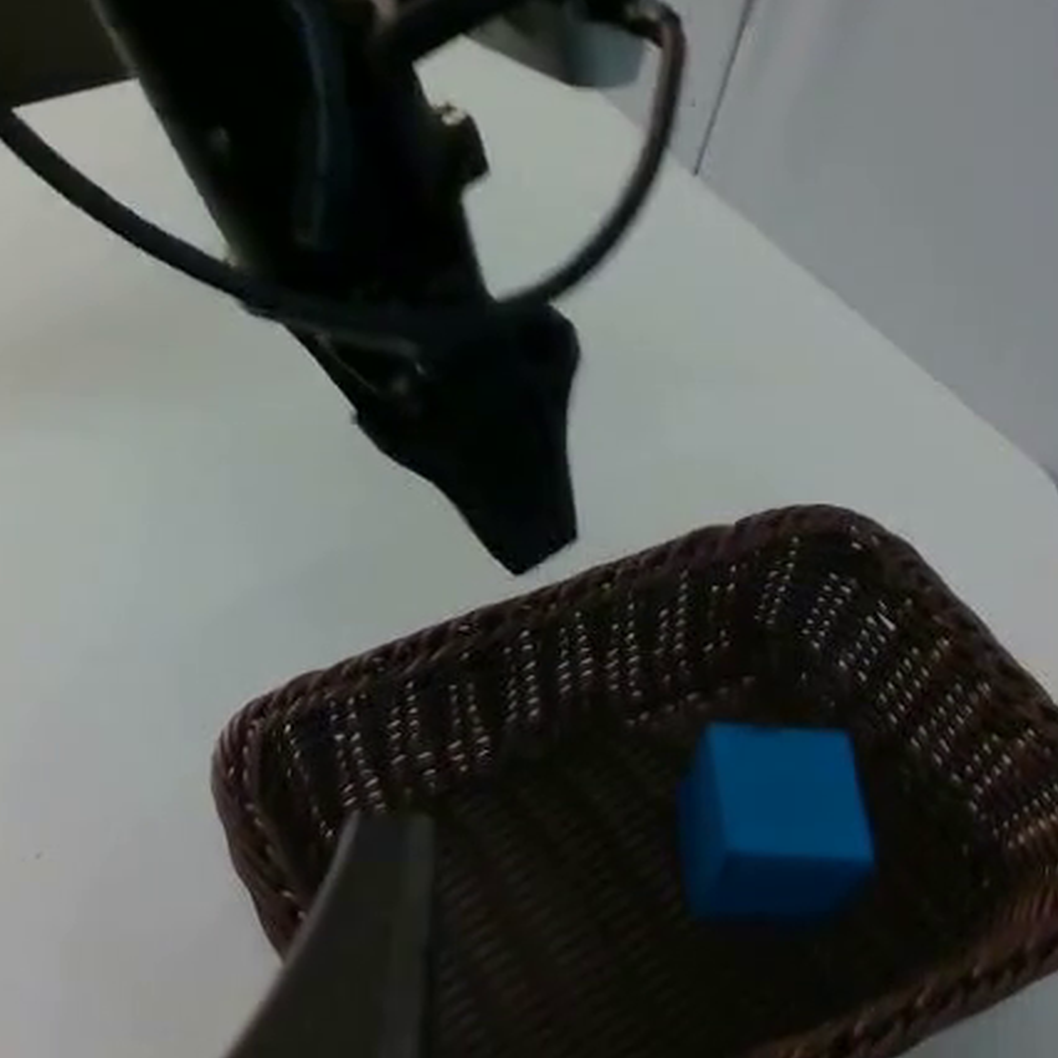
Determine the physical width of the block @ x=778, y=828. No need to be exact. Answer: 7 cm
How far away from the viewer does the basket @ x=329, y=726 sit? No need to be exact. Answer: 53 cm
